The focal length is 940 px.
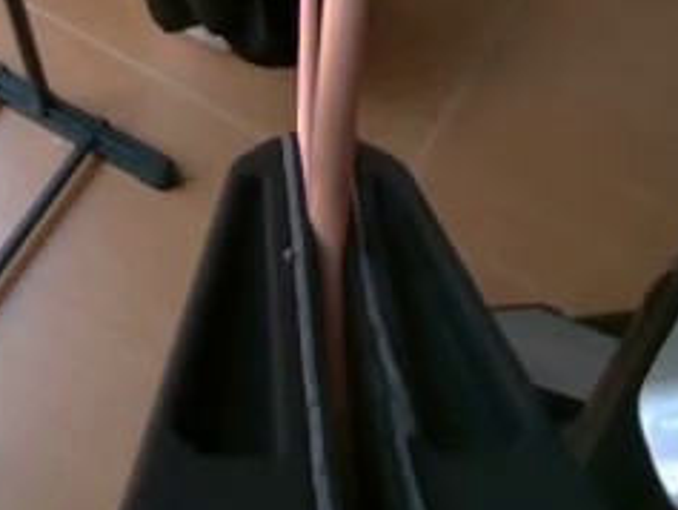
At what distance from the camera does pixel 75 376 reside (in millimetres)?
1085

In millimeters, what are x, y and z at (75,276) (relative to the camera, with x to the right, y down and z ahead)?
(-326, 26, 1129)

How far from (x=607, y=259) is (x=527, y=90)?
0.851ft

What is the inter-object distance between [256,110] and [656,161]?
0.539 meters

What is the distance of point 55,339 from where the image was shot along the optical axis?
3.599 ft

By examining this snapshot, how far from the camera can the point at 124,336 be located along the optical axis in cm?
111.2

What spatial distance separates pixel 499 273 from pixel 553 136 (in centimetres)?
22.0

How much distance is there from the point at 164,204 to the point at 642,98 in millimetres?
671

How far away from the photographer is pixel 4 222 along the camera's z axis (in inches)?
44.93

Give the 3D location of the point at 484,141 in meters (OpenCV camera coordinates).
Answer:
(0.192, -0.153, 1.261)

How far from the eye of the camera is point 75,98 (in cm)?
122.0

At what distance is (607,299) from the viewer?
1197 mm

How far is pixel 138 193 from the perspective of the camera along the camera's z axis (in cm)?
118.2

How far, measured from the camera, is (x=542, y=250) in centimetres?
121.1

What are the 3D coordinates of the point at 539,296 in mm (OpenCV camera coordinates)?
(245, 50, 1188)

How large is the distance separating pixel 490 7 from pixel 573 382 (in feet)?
2.085

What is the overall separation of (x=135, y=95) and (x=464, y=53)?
1.512 ft

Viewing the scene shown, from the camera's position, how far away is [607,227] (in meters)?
1.234
